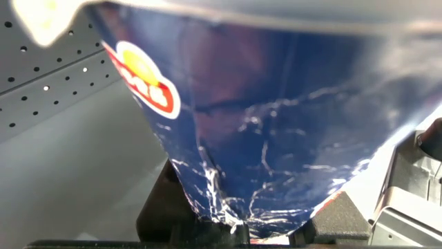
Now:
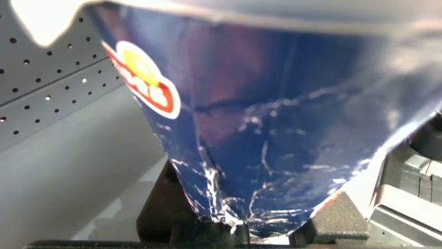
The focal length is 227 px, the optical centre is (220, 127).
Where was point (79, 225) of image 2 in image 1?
[79, 226]
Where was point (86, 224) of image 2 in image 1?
[87, 225]
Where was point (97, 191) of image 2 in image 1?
[99, 189]
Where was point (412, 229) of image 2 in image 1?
[420, 234]
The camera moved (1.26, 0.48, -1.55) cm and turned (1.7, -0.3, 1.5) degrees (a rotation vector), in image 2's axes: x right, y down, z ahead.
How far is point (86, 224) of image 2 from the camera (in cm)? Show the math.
In image 1: (87, 225)
Lens distortion: small
With the camera's turn undone = (87, 225) rotated by (-1.7, 0.3, -1.5) degrees = (90, 236)
Parallax in y = 236 - 224 = 12 px
Pixels from centre = 236 - 127 = 109 px
Depth = (focal length * move down - pixels from centre * move ahead) / parallax = (227 * 0.48 - 109 * (-1.55)) / 12 = (108.96 - (-168.95)) / 12 = 277.91 / 12 = 23.2 cm
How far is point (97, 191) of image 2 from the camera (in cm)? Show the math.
In image 1: (99, 189)
Lens distortion: small
With the camera's turn undone = (99, 189) rotated by (-1.7, 0.3, -1.5) degrees = (101, 199)
Parallax in y = 199 - 191 = 8 px, too small to triangulate
Estimated depth ≈ 24.6 cm
